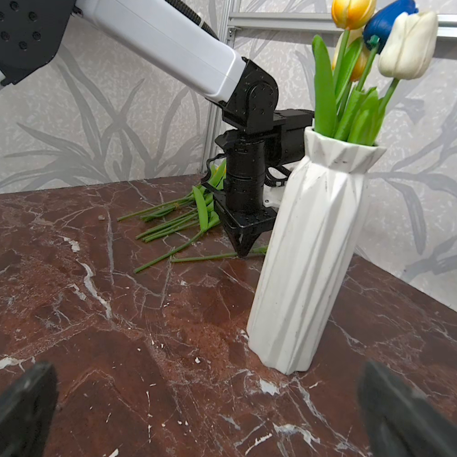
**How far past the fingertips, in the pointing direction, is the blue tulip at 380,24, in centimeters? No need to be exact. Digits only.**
22

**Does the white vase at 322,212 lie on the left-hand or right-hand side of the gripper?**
right

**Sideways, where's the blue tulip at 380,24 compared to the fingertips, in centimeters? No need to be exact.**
right 15

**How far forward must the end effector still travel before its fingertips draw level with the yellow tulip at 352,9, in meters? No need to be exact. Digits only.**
0.22

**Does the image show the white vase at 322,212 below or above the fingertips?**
Above

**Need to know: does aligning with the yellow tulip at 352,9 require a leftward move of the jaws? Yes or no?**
No

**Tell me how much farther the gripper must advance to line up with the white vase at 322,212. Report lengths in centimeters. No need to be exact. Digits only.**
18

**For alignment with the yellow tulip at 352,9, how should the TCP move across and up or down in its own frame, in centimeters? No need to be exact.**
right 12, then up 10

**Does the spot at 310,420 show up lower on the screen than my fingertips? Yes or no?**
Yes

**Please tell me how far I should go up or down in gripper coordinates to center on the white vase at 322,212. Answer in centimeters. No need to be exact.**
down 5

